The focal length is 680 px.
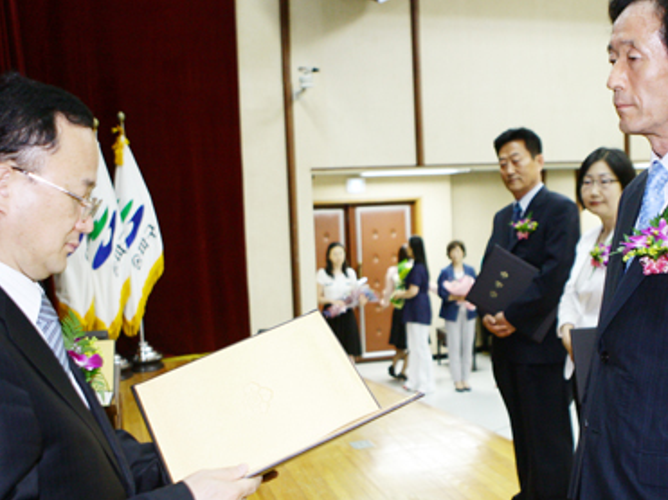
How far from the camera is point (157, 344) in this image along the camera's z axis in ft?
19.3

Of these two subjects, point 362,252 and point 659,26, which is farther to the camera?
point 362,252

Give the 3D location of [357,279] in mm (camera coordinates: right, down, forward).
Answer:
(272, 355, 7909)

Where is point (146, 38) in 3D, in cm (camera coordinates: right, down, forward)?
(-156, -175, 578)

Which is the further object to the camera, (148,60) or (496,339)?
(148,60)

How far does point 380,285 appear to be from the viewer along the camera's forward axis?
9160mm

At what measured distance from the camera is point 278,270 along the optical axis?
240 inches

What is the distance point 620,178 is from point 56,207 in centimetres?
226

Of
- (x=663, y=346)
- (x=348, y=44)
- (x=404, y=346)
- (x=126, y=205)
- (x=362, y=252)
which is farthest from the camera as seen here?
(x=362, y=252)

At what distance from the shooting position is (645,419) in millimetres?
1127

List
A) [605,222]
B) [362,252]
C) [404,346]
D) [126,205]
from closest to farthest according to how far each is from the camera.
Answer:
[605,222] → [126,205] → [404,346] → [362,252]

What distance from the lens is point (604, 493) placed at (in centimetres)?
119

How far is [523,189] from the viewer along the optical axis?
293 cm

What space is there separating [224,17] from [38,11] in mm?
1462

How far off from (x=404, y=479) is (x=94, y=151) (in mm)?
2951

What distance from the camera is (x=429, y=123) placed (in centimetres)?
640

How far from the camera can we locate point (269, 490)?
3.57 m

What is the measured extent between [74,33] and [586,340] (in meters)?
5.02

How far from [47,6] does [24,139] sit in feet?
17.1

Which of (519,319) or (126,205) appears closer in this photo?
(519,319)

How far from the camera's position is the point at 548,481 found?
109 inches

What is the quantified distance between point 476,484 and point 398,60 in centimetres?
413

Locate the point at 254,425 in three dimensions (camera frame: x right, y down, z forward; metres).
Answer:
(-0.13, 0.29, 1.11)
